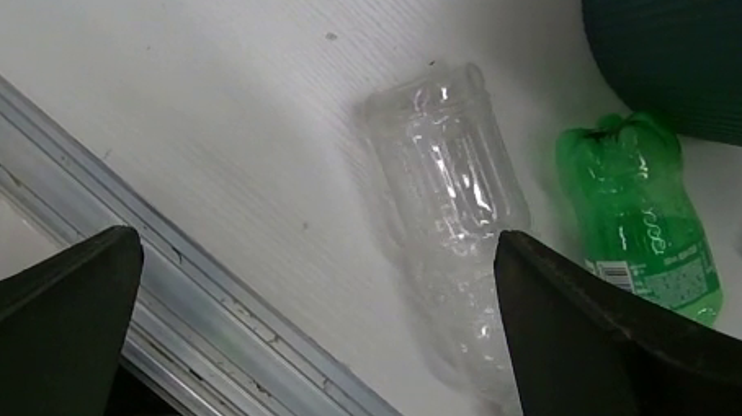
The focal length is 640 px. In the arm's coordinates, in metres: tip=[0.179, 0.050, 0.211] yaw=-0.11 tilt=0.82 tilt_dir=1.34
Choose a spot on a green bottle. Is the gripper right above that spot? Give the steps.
Green bottle: at (620, 168)
Spot straight below the gripper: (280, 175)
Offset right in the picture ~ 0.164 m
Offset up in the picture ~ 0.007 m
Picture right, in the arm's axes = (cos(yaw), sin(yaw)) = (cos(-0.11), sin(-0.11)) = (0.994, -0.110)
Picture up, in the arm's axes = (-sin(yaw), cos(yaw)) = (0.110, 0.994)
Move = offset right * picture right + offset up * picture up = 0.164 * (0.994, -0.110) + 0.007 * (0.110, 0.994) = (0.164, -0.011) m
Goal = tip + move = (0.179, 0.050) + (0.164, -0.011) = (0.343, 0.039) m
Distance to move = sqrt(0.164**2 + (-0.011)**2) = 0.164 m
Lined up (within 0.02 m)? 0.164 >= 0.02, so no
